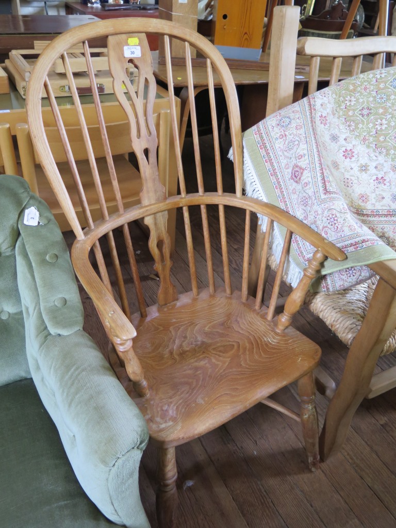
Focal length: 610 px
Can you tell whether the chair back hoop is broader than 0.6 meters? no
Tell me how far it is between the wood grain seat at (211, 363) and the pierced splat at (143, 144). 0.50 meters
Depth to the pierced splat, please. 1.36 meters
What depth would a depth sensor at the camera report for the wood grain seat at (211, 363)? 1.34 meters
